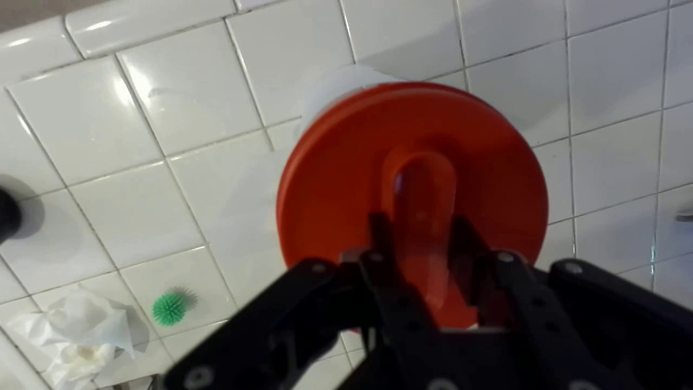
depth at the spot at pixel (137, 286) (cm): 48.4
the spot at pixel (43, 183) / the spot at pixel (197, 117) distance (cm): 18.2
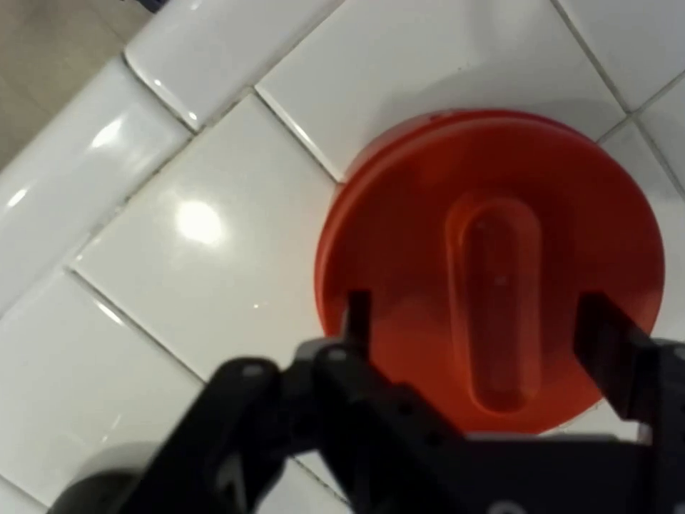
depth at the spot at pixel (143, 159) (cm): 21.9
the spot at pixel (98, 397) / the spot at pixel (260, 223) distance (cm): 11.7
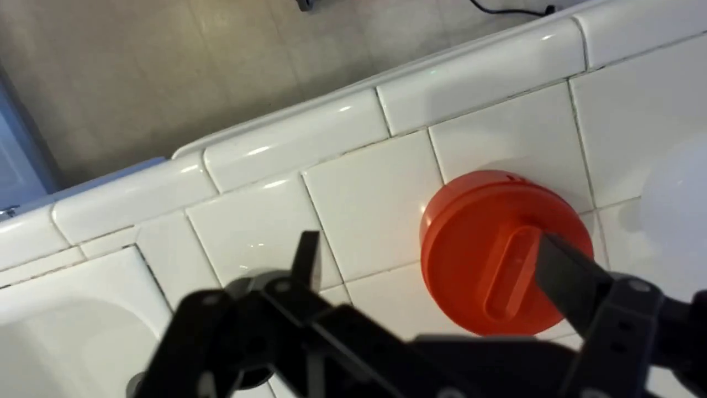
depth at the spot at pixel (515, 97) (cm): 31.5
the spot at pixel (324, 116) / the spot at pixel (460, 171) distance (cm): 12.0
